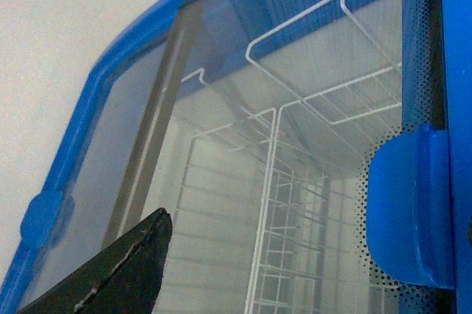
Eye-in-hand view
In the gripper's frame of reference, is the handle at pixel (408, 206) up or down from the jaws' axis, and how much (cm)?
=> down: 4.4cm
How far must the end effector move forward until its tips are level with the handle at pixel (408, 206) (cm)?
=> 6.0cm
